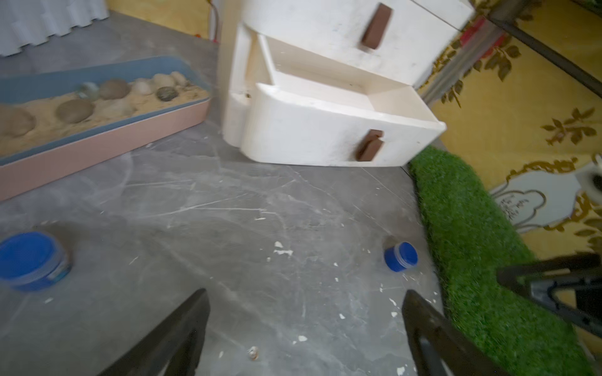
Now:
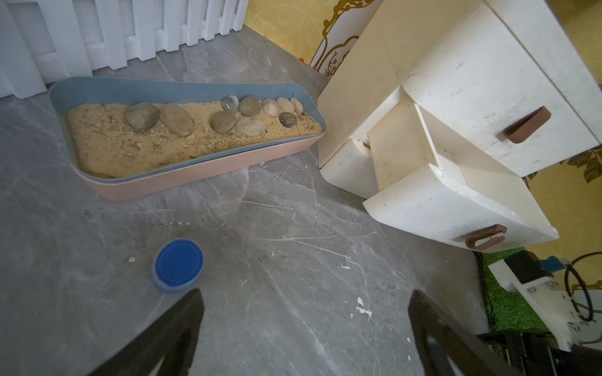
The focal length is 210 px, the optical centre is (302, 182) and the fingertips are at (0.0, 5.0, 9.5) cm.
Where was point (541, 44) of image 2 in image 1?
out of view
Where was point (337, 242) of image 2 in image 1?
[248, 198]
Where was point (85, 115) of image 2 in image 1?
out of view
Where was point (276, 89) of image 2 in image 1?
[145, 65]
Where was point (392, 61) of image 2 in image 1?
out of view
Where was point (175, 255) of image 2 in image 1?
[15, 249]
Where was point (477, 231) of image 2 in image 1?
[360, 143]
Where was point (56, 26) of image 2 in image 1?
out of view
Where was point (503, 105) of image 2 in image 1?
[343, 12]
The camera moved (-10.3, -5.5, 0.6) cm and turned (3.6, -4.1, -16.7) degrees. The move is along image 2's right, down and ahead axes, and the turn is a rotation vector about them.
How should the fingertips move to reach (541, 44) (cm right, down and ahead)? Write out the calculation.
Same point in image 1: out of view, so can't triangulate
Estimated depth: about 16.6 cm
Right of the camera: about 19.0 cm
Down from the camera: about -10.3 cm
Offset = (right, down, depth) - fingertips = (19.0, -10.3, 16.6) - (0.0, 5.0, 9.5) = (19.0, -15.3, 7.1) cm
Between the fingers? no
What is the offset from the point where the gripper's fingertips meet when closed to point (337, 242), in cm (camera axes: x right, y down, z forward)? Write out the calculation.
Same point in image 1: (248, 198)
Lens distortion: small
Without the rotation = (248, 198) rotated by (-3.6, 4.1, 16.7) degrees = (259, 197)
Parallax in x = 259 - 337 = -78 px
Pixels from centre = 259 - 302 = -43 px
Depth = (focal length * move right - pixels from centre * move ahead) / parallax = (210 * (-10.3) - (-43) * 0.6) / (-78) = (-2163 - (-25.8)) / (-78) = -2137.2 / (-78) = 27.4 cm
Right of the camera: about 4.5 cm
Down from the camera: about 7.2 cm
Offset = (right, down, depth) - fingertips = (4.5, 7.2, 27.4) - (0.0, 5.0, 9.5) = (4.5, 2.2, 17.9) cm
Between the fingers? no
